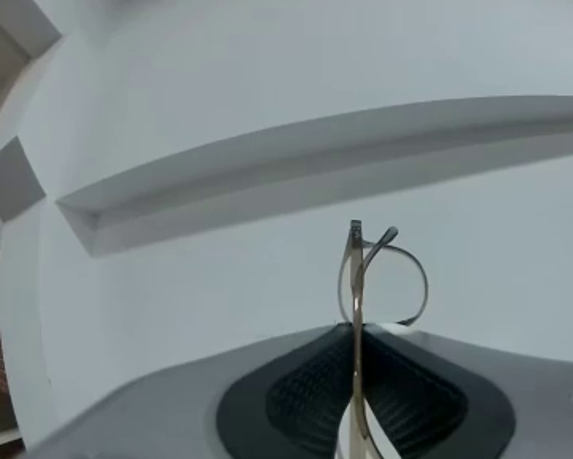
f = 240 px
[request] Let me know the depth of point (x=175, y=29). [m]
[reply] 0.757
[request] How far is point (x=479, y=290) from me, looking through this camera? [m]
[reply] 0.484
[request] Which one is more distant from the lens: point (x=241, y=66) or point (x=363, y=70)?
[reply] point (x=241, y=66)
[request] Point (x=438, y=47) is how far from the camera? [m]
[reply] 0.491
